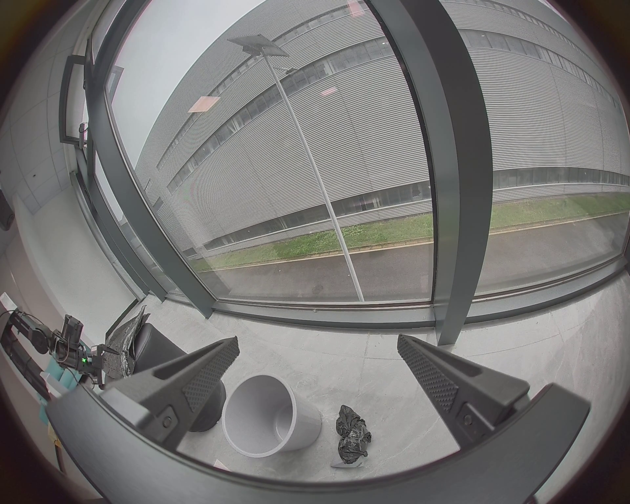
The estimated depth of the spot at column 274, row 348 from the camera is 72.6 cm.
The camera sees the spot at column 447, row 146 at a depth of 20.5 cm.
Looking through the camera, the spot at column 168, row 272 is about 89.4 cm away.
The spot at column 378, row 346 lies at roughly 56.4 cm from the camera.
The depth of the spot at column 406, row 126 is 29.9 cm.
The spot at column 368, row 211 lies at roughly 45.6 cm from the camera.
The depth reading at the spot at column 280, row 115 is 36.7 cm.
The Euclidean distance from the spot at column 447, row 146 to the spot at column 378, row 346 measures 63.5 cm.
